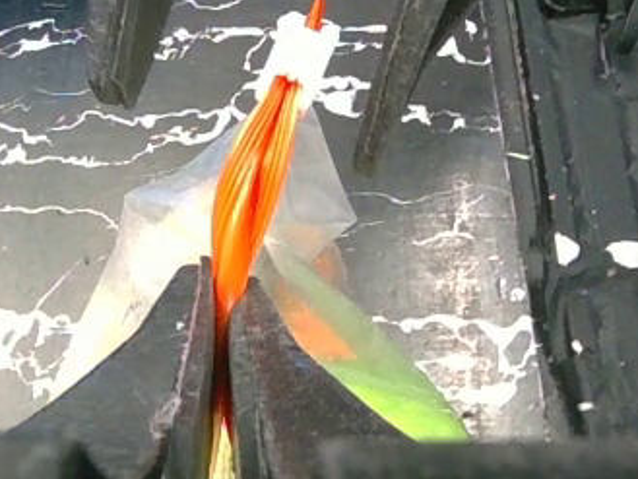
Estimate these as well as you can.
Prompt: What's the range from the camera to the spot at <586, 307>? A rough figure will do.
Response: 40 centimeters

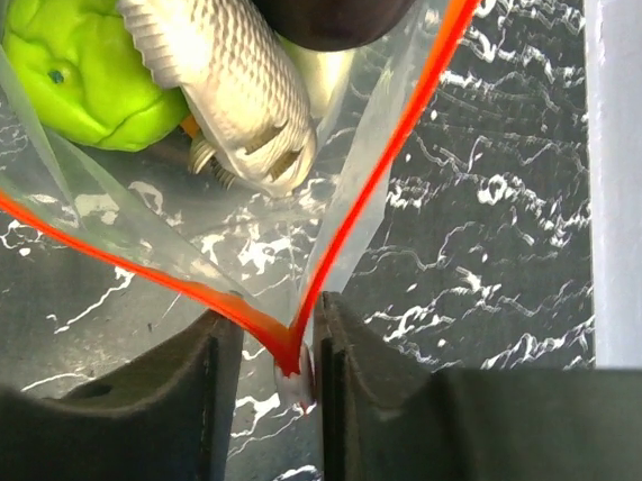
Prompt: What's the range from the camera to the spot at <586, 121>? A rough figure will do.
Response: 55 centimeters

